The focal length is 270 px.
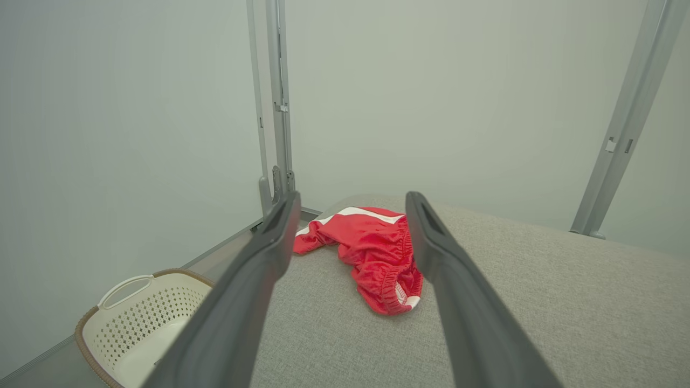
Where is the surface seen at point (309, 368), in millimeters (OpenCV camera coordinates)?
(-34, 176, 250)

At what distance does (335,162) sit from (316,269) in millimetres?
643

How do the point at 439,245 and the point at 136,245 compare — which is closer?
the point at 439,245

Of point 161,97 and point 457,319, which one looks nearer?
point 457,319

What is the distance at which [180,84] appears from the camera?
0.635m

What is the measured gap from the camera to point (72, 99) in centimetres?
46.1

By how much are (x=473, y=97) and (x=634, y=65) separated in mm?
341

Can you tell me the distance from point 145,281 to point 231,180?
14.15 inches

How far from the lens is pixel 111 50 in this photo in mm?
497

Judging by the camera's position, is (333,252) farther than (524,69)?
No

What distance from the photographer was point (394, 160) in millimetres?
878

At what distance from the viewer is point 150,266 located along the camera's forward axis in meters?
0.657

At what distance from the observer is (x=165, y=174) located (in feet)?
2.131

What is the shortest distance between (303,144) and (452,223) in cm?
67.8

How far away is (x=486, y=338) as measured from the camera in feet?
0.185

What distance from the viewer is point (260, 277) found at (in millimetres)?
71

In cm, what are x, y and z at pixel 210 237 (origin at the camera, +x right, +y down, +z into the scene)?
(-41.9, 16.3, 82.1)

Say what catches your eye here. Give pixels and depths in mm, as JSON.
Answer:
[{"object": "garment", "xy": [372, 248], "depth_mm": 336}, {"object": "basket", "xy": [140, 318], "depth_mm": 590}]
